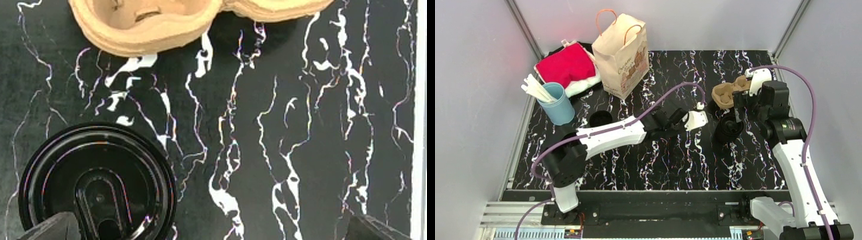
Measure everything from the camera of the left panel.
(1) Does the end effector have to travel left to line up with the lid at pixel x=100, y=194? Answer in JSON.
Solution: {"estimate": true}
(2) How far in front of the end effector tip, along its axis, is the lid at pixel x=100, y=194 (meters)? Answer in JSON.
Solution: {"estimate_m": 0.088}
